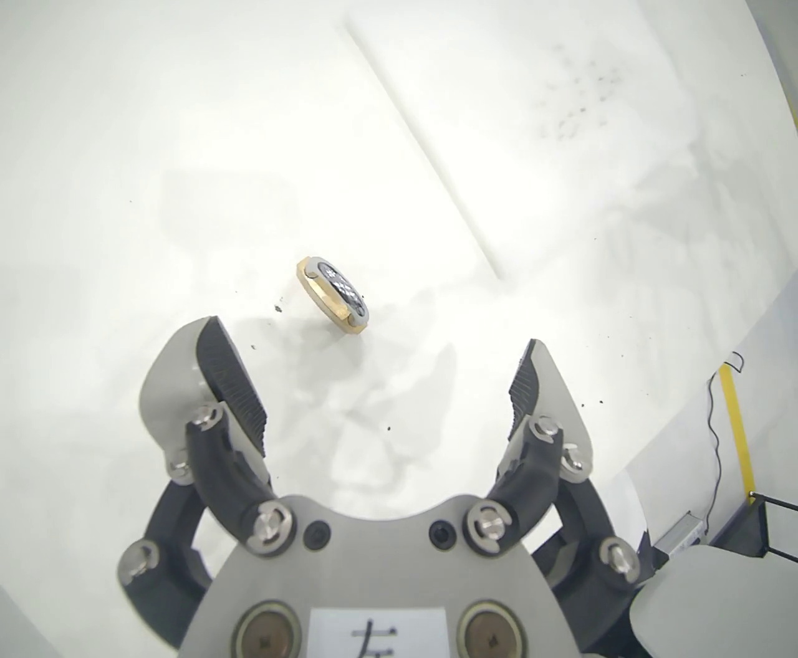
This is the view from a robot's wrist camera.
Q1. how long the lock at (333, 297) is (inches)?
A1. 1.8 inches

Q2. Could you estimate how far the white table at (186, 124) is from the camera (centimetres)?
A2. 15.4 centimetres

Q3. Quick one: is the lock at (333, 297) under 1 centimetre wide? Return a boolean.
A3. false

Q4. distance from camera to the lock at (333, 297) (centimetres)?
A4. 14.9 centimetres

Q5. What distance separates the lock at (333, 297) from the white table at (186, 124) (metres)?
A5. 0.126 metres

